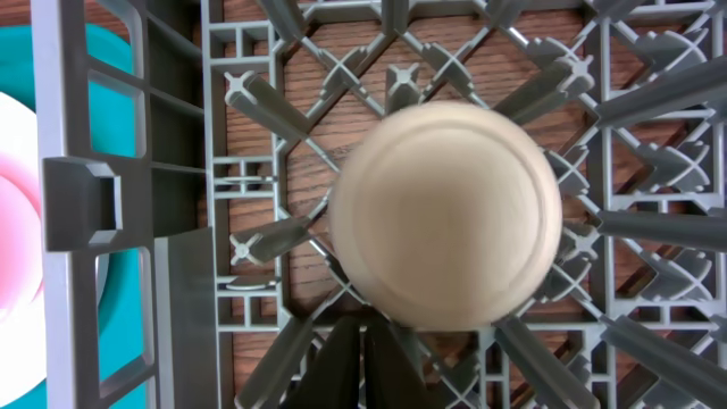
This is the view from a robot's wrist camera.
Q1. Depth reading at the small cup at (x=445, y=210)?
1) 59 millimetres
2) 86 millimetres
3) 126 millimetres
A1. 2)

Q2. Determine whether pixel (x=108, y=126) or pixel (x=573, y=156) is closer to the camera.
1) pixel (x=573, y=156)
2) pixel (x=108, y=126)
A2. 1)

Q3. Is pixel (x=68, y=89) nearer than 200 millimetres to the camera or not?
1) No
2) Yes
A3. 2)

